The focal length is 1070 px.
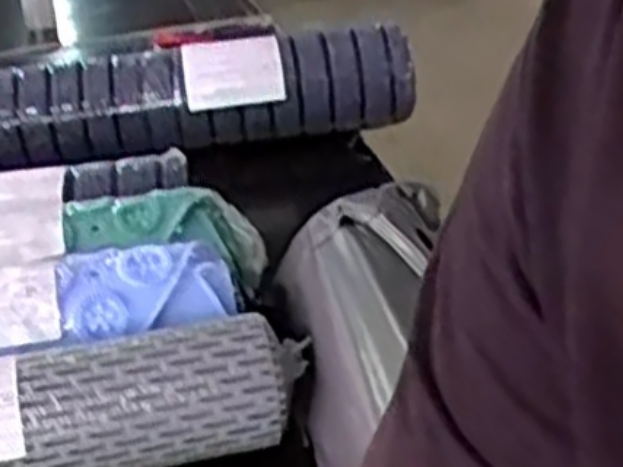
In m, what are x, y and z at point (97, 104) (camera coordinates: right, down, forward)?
(-0.222, -0.134, 1.105)

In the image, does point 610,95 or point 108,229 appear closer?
point 610,95

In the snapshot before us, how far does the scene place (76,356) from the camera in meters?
0.657

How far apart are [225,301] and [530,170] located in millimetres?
503

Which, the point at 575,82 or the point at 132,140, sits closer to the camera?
the point at 575,82

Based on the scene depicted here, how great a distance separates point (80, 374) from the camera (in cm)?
64.1

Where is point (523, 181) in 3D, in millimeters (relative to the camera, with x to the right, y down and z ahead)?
(48, -12, 246)

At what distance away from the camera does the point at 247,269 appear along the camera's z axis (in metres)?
0.834

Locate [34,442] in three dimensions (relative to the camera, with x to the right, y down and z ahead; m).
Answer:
(-0.163, 0.123, 0.621)

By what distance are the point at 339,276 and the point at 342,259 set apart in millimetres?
18

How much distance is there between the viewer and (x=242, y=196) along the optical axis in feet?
3.439

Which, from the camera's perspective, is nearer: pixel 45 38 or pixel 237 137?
pixel 237 137

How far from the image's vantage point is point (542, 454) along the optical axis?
0.823ft

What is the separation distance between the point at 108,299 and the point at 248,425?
0.135 metres

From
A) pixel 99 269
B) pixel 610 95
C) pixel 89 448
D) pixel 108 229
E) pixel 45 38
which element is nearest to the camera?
pixel 610 95

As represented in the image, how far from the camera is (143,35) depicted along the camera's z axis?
1532 millimetres

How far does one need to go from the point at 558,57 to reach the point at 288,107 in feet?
2.833

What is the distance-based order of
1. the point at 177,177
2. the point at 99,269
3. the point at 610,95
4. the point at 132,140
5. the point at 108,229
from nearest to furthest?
the point at 610,95
the point at 99,269
the point at 108,229
the point at 177,177
the point at 132,140

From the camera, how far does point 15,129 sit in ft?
3.632

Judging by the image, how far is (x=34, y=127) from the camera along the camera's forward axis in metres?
1.103

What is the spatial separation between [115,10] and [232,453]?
143.0 centimetres

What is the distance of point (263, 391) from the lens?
64.5 cm

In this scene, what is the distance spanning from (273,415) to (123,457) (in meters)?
0.094
